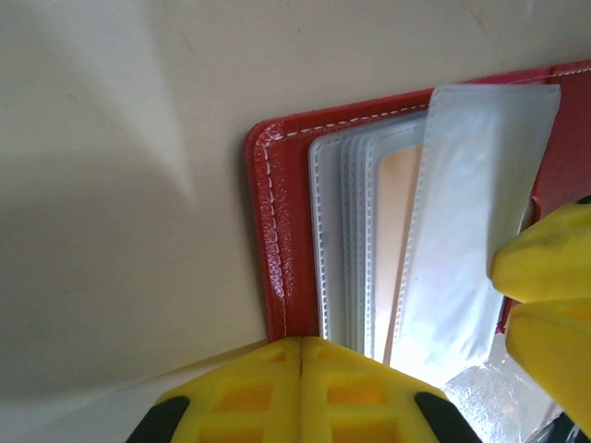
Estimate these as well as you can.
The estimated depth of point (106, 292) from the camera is 6.6 cm.
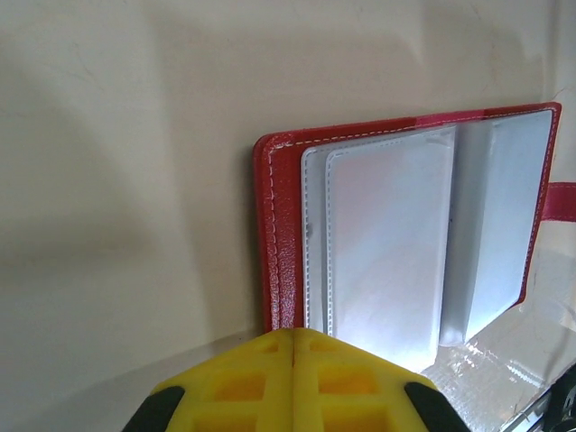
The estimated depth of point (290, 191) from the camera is 8.8 cm.
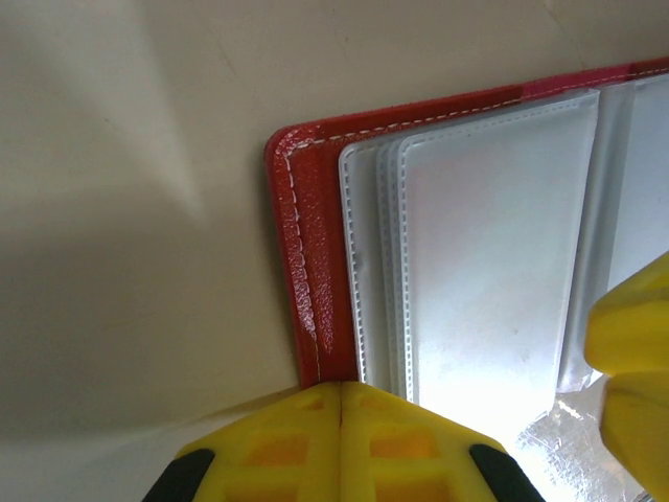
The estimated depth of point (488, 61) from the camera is 8.7 cm.
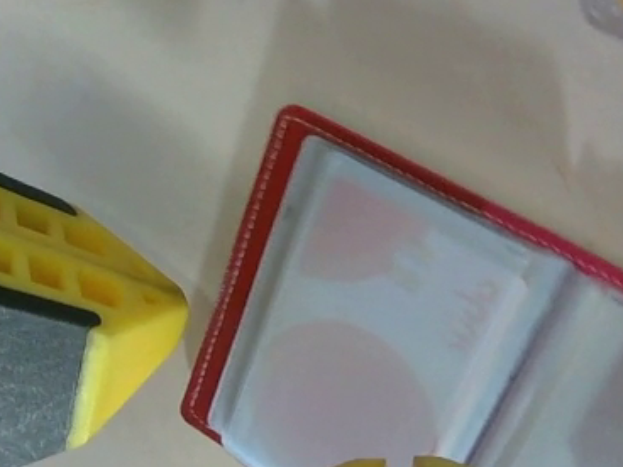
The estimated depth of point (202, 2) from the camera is 18.7 cm.
